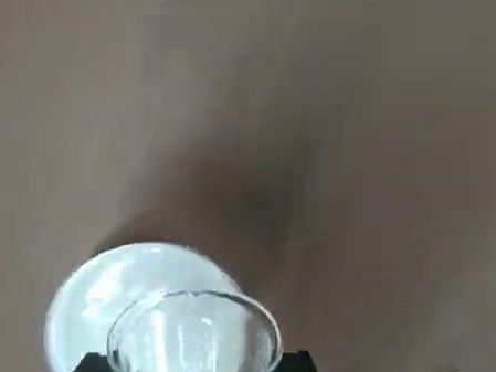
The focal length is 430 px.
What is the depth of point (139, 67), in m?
0.263
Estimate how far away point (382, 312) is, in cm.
31.2
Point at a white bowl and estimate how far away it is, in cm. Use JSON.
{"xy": [95, 304], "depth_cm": 25.4}
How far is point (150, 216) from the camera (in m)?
0.282
